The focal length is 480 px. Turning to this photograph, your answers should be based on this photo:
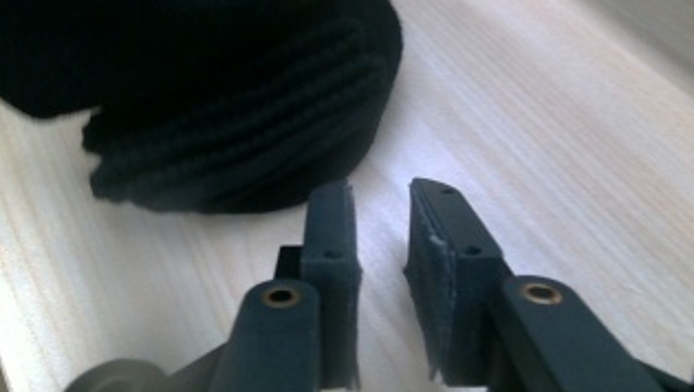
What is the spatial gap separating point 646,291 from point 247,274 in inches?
3.86

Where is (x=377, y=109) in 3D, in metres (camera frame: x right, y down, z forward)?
(0.008, -0.023, 0.125)

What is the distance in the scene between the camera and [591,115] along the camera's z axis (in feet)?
0.443

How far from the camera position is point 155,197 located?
0.131 m

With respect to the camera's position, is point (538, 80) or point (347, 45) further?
point (538, 80)

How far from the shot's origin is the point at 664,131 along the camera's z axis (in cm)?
13.1

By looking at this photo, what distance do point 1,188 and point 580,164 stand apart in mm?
167

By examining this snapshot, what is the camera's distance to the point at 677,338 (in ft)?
0.364

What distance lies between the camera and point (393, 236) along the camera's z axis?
12.6 cm

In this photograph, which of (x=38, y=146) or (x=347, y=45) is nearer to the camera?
(x=347, y=45)

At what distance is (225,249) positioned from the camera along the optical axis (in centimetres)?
12.8

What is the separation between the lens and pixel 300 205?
0.122 meters

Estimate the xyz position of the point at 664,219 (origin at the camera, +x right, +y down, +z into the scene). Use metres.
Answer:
(0.080, 0.006, 0.122)

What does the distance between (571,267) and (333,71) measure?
7.6cm

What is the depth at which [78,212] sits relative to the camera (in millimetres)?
136

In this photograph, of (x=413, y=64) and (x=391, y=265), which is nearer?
(x=391, y=265)

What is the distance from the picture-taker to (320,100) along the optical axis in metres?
0.116

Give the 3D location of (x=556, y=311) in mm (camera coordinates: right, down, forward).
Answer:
(28, 16, 66)

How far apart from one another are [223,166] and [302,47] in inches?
1.46

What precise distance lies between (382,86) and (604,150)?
63mm

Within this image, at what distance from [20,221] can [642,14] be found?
0.642ft
